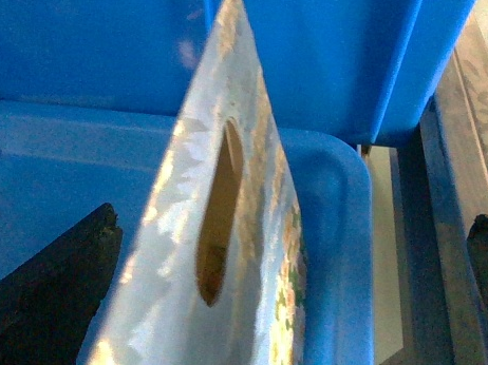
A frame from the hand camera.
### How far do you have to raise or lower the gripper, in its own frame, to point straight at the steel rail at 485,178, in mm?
70 mm down.

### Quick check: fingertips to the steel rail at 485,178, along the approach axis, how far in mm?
107 mm.

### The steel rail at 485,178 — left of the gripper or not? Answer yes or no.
No.

